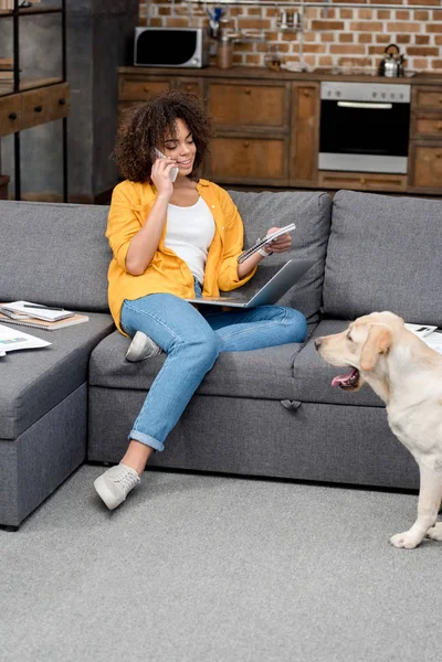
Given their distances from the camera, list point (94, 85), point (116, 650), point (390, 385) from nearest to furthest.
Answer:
point (116, 650), point (390, 385), point (94, 85)

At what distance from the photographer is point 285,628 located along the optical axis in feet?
7.41

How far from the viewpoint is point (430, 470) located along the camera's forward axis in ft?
8.40

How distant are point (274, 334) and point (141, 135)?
736mm

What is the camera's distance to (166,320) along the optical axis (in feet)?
9.81

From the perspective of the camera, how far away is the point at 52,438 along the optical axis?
9.41 feet

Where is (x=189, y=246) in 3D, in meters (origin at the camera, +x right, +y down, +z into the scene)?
(-0.10, -0.26, 3.27)

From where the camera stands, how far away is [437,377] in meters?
2.55

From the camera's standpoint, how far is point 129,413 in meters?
3.07

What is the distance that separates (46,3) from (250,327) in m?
4.07

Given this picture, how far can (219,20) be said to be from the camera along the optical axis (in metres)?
7.26

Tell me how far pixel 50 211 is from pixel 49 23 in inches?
133

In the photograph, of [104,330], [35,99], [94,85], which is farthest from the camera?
[94,85]

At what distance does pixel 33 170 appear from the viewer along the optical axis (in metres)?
6.87

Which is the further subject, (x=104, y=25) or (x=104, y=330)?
(x=104, y=25)

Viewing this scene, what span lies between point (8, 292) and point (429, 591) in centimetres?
175

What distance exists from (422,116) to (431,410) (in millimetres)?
4561

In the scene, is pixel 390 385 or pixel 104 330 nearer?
pixel 390 385

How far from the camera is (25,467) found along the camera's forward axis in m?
2.72

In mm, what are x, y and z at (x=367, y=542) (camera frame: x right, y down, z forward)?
(372, 537, 2682)

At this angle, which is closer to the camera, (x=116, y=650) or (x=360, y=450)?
(x=116, y=650)

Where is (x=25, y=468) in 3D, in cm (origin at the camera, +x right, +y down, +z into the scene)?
(-50, 35, 272)

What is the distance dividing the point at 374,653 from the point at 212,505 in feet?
2.70
